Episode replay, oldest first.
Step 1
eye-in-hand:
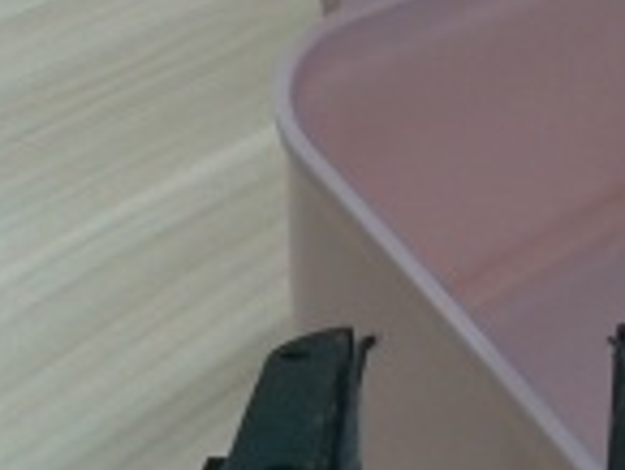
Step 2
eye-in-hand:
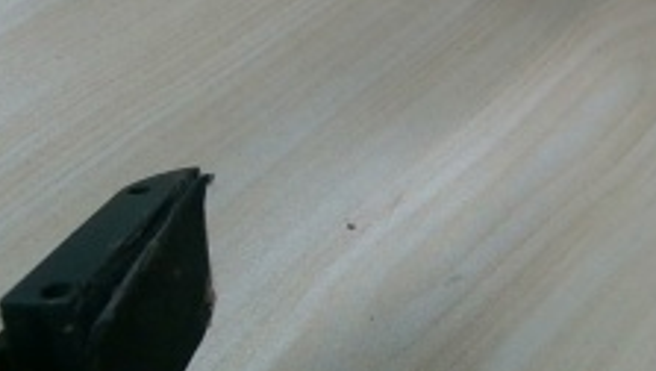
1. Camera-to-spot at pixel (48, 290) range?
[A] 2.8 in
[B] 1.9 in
A
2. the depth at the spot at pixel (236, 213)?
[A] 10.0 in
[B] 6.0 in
B
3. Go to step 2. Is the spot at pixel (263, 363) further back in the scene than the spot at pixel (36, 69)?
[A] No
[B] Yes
A
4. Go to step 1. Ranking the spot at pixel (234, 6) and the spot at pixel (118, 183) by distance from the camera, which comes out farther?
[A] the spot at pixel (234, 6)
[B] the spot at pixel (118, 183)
A
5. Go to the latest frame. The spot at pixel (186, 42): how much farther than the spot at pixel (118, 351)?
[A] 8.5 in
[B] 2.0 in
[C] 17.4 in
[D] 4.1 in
D
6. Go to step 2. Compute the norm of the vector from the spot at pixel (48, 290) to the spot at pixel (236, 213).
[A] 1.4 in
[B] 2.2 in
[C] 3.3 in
C
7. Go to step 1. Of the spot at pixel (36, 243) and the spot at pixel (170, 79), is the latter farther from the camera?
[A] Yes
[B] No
A
